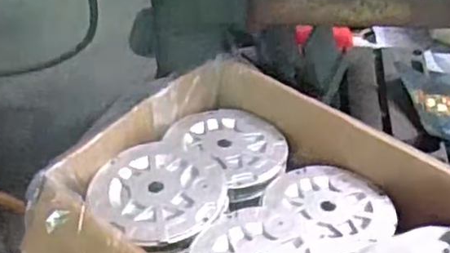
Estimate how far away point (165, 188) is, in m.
0.614
